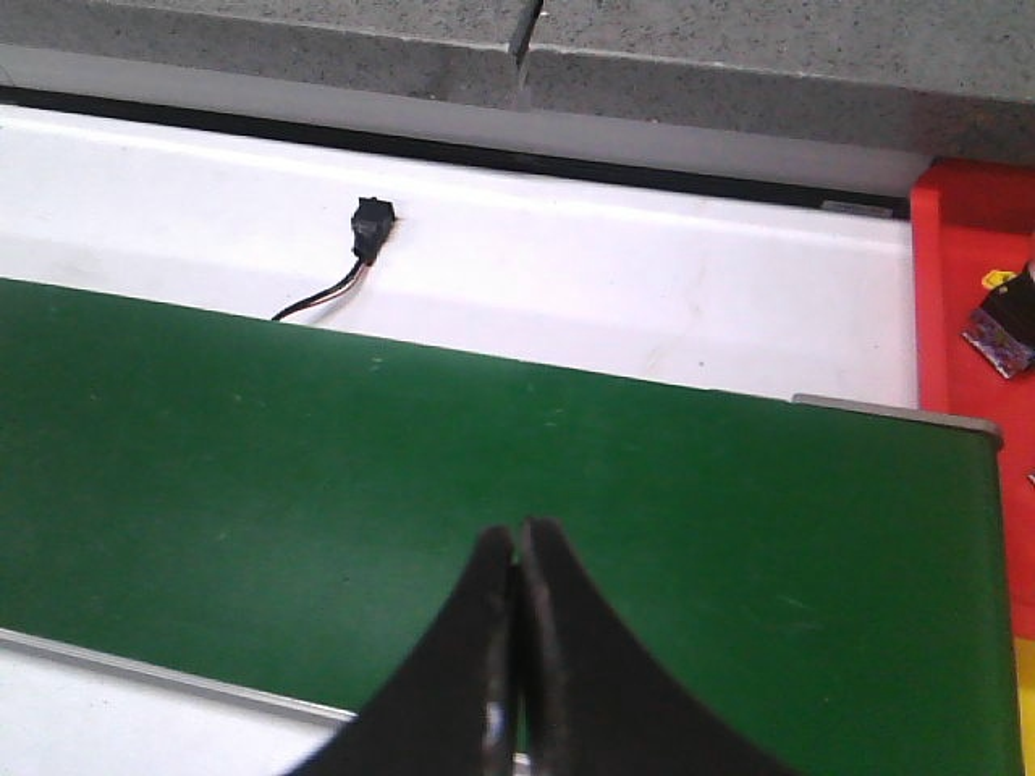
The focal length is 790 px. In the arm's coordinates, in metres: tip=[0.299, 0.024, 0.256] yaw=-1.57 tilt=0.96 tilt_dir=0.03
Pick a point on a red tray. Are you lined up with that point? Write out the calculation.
Red tray: at (971, 261)
Where the gripper would land if lowered vertically: (556, 773)
Gap right in the picture: about 0.231 m
Gap up in the picture: about 0.252 m
Picture right, in the arm's axes = (cos(yaw), sin(yaw)) = (cos(-1.57), sin(-1.57)) = (0.001, -1.000)
Picture up, in the arm's axes = (-sin(yaw), cos(yaw)) = (1.000, 0.001)
Move = gap right * picture right + gap up * picture up = 0.231 * (0.001, -1.000) + 0.252 * (1.000, 0.001) = (0.252, -0.231) m
Target = tip + move = (0.299, 0.024) + (0.252, -0.231) = (0.551, -0.207) m
Length of the move = sqrt(0.252^2 + (-0.231)^2) = 0.342 m
Lined up (within 0.02 m)? 0.342 >= 0.02, so no
